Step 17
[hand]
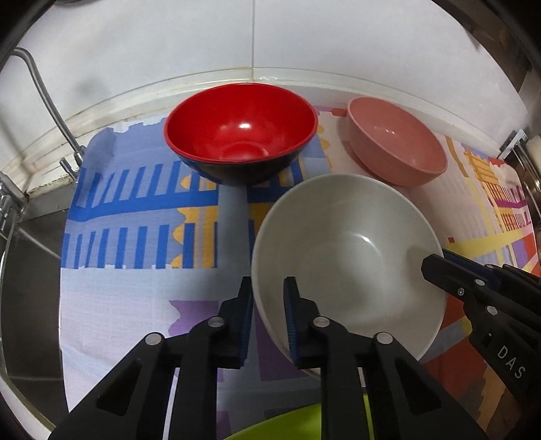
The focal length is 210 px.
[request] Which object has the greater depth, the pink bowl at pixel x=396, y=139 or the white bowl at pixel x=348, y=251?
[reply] The pink bowl
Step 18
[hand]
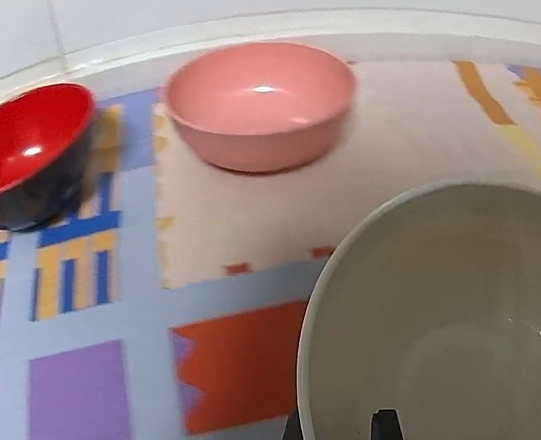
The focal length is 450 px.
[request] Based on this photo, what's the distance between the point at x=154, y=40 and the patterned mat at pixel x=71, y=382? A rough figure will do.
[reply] 11 inches
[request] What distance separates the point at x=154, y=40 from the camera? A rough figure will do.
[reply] 14 inches
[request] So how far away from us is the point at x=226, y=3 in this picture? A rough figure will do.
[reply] 14 inches
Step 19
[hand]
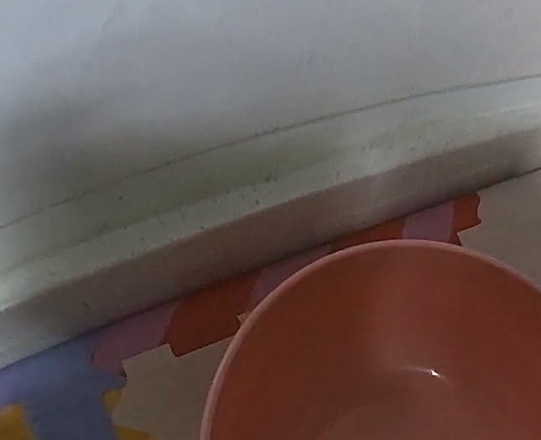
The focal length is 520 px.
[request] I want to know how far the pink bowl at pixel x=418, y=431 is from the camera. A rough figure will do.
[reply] 6 inches
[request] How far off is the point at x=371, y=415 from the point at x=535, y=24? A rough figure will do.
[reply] 7 inches
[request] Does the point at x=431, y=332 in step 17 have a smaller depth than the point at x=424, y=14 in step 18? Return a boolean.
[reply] True
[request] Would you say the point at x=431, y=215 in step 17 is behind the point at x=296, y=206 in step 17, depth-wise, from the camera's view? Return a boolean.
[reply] True
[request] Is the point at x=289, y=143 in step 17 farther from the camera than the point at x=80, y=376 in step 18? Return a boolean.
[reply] False
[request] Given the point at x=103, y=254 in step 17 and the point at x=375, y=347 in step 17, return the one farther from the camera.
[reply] The point at x=103, y=254 in step 17
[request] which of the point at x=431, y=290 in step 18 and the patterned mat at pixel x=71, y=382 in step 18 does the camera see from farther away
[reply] The patterned mat at pixel x=71, y=382 in step 18
